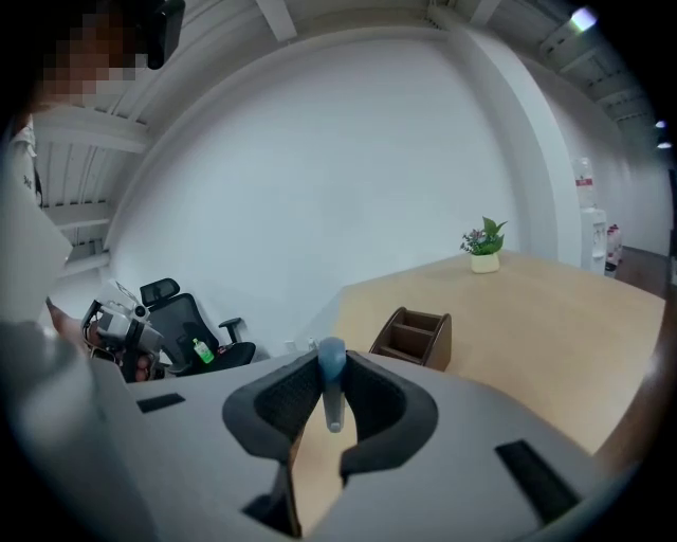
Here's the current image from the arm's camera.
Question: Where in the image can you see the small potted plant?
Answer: <483, 247>

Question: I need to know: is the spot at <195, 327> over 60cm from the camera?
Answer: Yep

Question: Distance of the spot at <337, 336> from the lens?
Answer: 48.5cm

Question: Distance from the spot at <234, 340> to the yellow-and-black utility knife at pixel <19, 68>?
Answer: I don't see the yellow-and-black utility knife anywhere in the frame.

